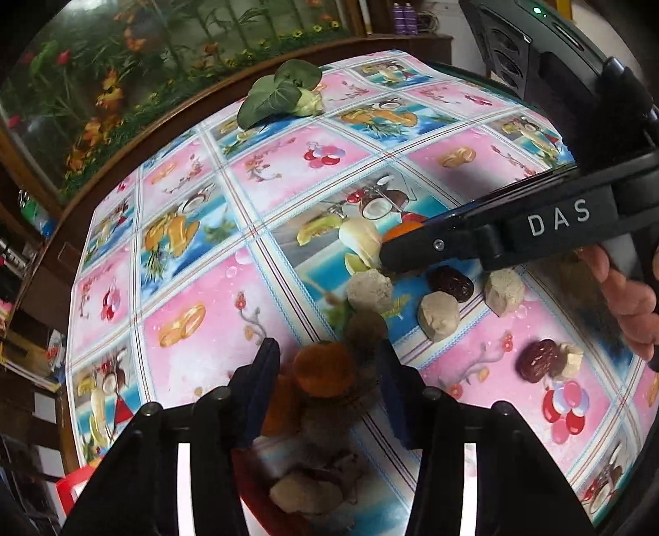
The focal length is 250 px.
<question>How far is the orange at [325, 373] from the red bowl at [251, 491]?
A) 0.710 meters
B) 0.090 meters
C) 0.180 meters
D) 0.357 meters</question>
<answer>B)</answer>
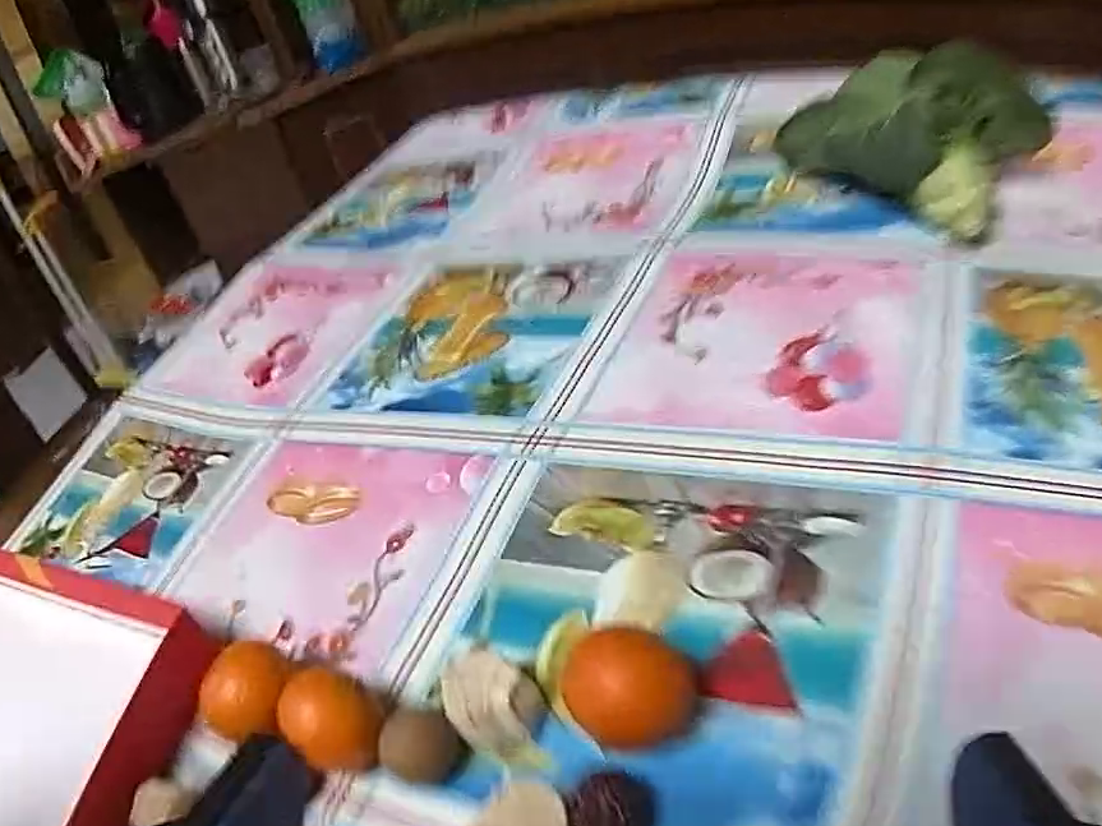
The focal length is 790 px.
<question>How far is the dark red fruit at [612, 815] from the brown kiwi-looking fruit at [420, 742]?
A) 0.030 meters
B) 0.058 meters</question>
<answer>B)</answer>
